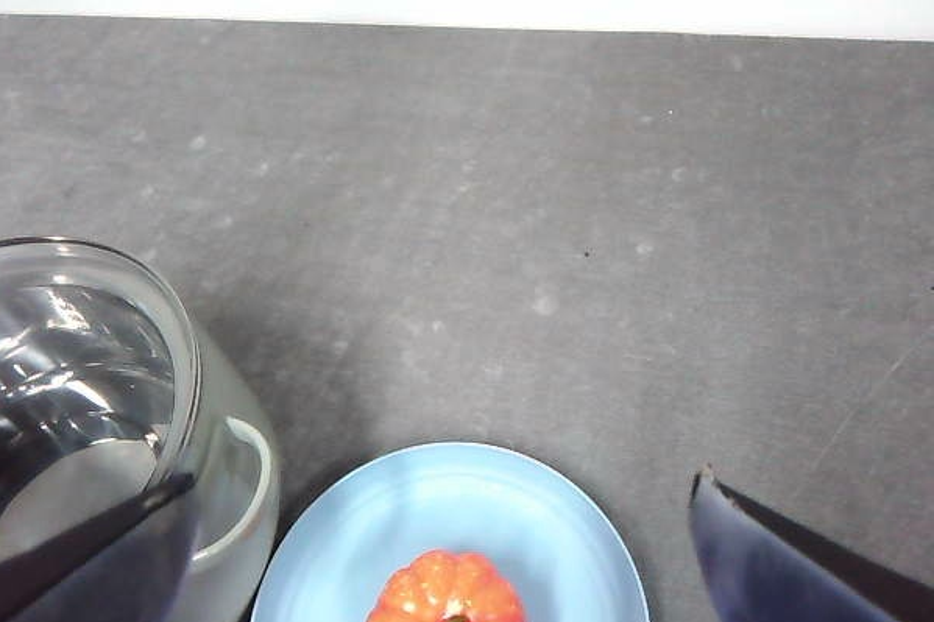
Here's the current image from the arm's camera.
- How far forward of the tool tip is the shiny pot seen at (83, 388), along the tool axis (cm)? Digits only.
= 28.1
- Q: how far are the fingertips from the blue plate seen at (495, 502) (cm)? Digits only.
= 27.6
- What lateral offset do the fingertips have to make up to be aligned with the shiny pot seen at (83, 388) (cm)?
= left 22.2
- How much more must the gripper move forward for its fingers to be level with the orange pumpkin seen at (446, 614) (cm)? Digits only.
= 13.8
